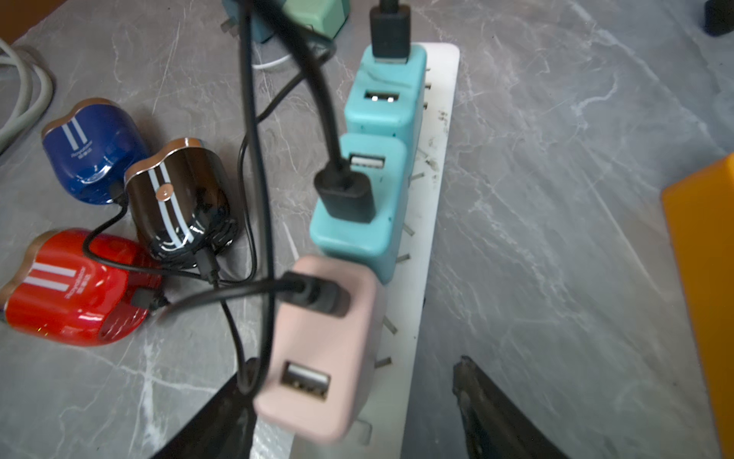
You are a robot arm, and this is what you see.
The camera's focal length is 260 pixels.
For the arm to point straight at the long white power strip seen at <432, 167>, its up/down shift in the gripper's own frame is 5.4 cm up.
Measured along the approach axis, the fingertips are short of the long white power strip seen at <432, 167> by 6.7 cm.
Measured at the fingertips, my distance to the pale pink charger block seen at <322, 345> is 3.9 cm.
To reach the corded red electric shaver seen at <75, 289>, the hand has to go left.
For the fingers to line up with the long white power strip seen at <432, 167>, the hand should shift 3.7 cm right.
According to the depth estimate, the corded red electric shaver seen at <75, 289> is 13.0 cm from the camera.
